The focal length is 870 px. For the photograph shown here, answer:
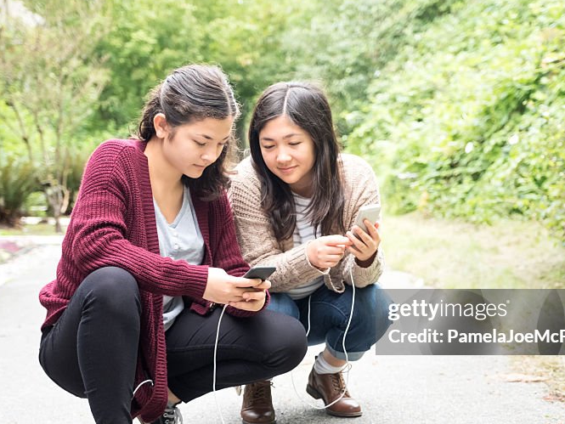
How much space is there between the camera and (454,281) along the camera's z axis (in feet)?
21.1

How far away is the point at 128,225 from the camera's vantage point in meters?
2.98

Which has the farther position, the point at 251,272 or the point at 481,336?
the point at 481,336

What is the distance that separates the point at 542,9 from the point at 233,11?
62.6 ft

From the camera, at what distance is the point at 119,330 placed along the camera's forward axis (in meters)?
2.74

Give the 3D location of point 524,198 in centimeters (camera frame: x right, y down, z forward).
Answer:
(206, -12, 737)

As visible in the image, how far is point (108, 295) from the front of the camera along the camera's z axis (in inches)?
107

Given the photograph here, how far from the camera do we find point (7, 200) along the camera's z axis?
13.5 meters

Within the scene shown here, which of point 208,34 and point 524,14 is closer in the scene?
point 524,14

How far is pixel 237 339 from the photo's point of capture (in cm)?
310

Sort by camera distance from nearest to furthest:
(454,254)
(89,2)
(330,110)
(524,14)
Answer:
(330,110)
(454,254)
(524,14)
(89,2)

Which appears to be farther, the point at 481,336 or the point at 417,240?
the point at 417,240

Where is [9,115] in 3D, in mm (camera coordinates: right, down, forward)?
(-5533, -1964, 17694)

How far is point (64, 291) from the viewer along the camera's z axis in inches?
116

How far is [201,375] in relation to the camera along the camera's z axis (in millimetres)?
3166

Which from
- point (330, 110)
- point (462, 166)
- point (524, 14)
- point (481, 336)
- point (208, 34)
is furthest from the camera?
point (208, 34)

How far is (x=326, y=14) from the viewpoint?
86.5 ft

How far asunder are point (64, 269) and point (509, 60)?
893 cm

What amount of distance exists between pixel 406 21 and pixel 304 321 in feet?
53.2

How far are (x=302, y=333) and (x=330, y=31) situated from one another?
19574 mm

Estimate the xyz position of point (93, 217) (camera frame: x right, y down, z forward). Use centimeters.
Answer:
(-62, 2, 285)

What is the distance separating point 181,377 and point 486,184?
7.28m

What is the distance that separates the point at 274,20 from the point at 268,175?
26.0 metres
